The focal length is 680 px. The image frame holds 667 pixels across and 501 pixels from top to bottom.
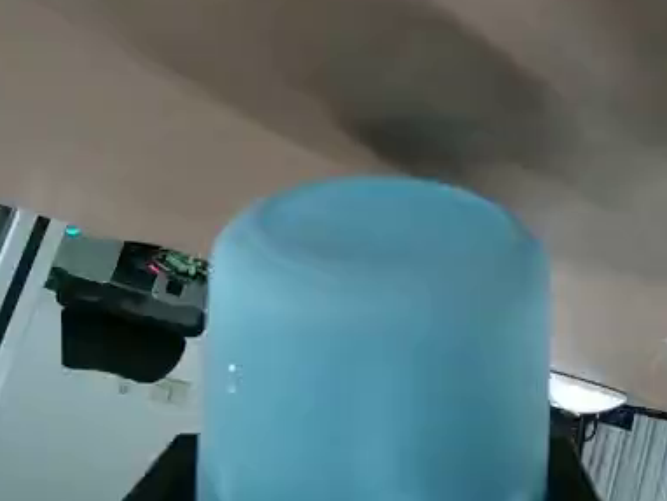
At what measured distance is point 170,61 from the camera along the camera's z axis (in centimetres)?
14.3

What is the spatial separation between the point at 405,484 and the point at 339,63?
7.1 centimetres

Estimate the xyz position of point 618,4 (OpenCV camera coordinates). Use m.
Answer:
(0.033, -0.028, 0.074)

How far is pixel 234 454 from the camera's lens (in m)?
0.12

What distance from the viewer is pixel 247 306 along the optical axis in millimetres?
114

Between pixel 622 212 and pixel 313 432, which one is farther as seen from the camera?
pixel 622 212

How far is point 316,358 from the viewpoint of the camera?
108mm

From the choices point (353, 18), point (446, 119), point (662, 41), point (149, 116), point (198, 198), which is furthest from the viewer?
point (198, 198)

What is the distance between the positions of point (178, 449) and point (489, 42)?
0.323 ft

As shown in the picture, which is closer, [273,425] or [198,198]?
[273,425]

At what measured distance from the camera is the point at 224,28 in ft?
0.39

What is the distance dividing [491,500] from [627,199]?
2.60 inches

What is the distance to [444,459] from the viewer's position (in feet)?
0.35

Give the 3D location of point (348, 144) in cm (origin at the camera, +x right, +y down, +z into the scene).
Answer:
(0.4, -2.5, 16.0)

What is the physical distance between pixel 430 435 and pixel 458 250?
30 mm

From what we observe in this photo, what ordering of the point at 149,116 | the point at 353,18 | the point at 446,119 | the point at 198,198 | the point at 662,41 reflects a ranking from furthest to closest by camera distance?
the point at 198,198, the point at 149,116, the point at 446,119, the point at 353,18, the point at 662,41

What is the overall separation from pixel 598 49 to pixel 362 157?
8.7 centimetres

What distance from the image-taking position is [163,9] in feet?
0.39

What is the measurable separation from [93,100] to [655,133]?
15.0 cm

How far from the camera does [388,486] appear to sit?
0.11 m

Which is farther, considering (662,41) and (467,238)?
(467,238)

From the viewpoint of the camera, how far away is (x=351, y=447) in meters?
0.11

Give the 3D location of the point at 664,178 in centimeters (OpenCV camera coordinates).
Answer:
(6.0, -1.3, 11.7)
